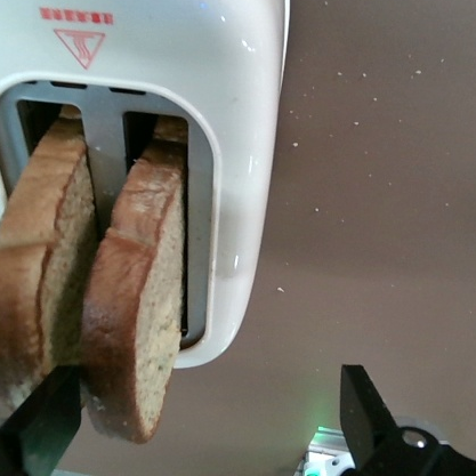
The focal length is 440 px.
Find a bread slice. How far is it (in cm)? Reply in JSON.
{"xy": [139, 292], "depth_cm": 14.4}
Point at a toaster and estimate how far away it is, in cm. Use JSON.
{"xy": [111, 78], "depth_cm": 15.4}
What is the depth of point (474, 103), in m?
0.312
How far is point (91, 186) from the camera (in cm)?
18.9
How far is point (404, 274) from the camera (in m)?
0.410
